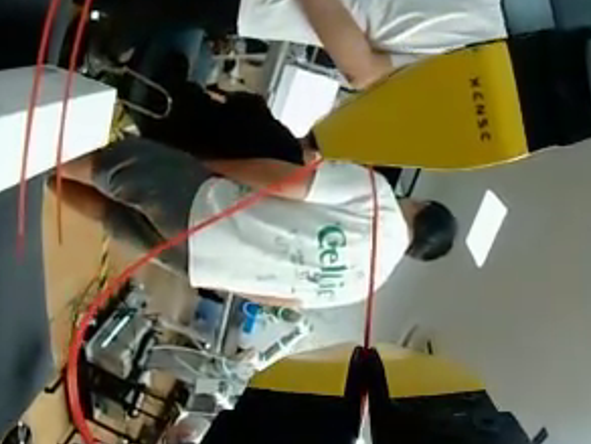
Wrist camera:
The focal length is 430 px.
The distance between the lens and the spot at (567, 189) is 2.390 meters.
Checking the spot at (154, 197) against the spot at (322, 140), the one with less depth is the spot at (322, 140).
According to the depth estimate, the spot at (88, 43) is 1.406 meters from the camera.
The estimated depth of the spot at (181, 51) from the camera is 1.266 meters.
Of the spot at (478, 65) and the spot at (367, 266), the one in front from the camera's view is the spot at (478, 65).
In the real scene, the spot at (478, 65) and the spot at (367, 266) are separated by 1.040 meters, point to point.
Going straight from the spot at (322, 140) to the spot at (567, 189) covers 2.896 meters.
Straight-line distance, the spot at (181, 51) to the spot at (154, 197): 0.480 meters.
